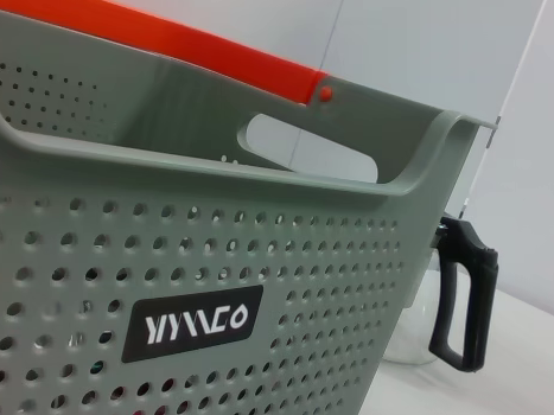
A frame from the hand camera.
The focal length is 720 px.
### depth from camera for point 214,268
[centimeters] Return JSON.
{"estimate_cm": 23.7}

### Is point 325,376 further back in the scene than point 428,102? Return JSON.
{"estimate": false}

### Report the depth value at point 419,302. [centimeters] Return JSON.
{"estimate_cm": 58.9}

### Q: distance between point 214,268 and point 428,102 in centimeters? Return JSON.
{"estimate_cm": 60.5}

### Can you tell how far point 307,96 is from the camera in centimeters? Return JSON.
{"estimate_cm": 44.8}

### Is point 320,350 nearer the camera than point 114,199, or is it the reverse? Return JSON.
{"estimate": "point 114,199"}

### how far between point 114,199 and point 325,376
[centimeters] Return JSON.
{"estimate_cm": 16.1}

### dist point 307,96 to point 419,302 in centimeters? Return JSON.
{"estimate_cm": 22.5}

